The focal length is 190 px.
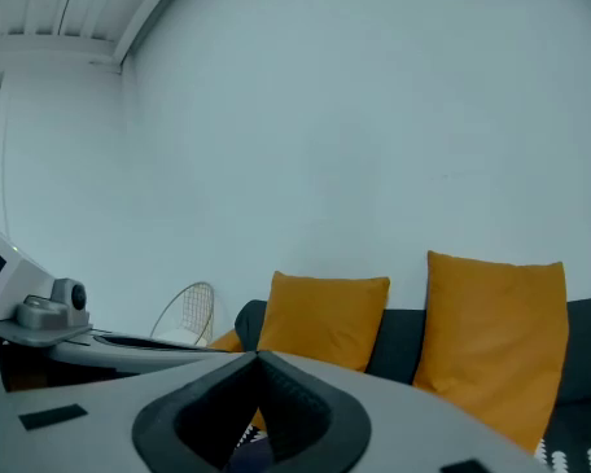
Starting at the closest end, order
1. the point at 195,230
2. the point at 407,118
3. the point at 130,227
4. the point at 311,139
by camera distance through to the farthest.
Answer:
the point at 407,118, the point at 311,139, the point at 195,230, the point at 130,227

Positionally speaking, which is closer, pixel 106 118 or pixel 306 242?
pixel 306 242

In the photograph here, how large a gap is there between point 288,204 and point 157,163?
3.102ft

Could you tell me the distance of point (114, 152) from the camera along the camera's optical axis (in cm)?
106.8

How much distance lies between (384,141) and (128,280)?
166.1 cm

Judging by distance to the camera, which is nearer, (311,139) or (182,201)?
(311,139)

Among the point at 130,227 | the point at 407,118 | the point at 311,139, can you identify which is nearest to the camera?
the point at 407,118

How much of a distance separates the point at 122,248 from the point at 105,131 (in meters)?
0.950

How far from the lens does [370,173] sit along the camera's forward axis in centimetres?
58.3

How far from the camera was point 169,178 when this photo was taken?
0.979 meters

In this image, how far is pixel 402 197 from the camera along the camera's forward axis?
550 millimetres

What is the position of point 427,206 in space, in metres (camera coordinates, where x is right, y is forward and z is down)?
(0.372, 0.521, -0.088)

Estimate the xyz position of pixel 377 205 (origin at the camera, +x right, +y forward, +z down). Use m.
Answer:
(0.248, 0.585, -0.095)

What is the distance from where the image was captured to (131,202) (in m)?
1.175

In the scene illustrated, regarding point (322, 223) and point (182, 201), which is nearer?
point (322, 223)

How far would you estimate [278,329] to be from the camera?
54.4 centimetres

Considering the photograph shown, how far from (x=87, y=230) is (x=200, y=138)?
1011mm

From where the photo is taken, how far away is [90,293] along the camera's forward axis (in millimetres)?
822

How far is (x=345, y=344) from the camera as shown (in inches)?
18.00

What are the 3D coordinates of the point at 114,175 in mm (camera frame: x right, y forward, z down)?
(-1316, 1065, -500)

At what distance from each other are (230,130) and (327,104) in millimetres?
422

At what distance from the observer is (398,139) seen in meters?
0.530

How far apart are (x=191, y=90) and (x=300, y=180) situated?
833 mm
